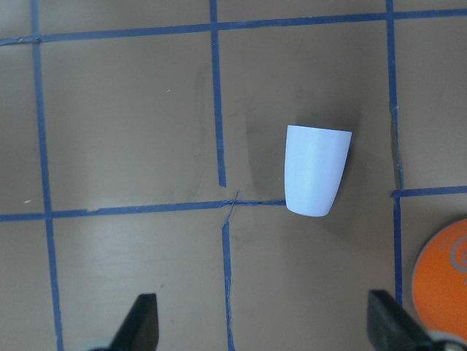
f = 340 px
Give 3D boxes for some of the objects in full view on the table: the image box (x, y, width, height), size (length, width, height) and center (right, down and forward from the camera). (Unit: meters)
1. white cup: [285, 125, 67, 91]; [0.104, 0.071, 0.072]; [0.098, -0.005, 0.429] m

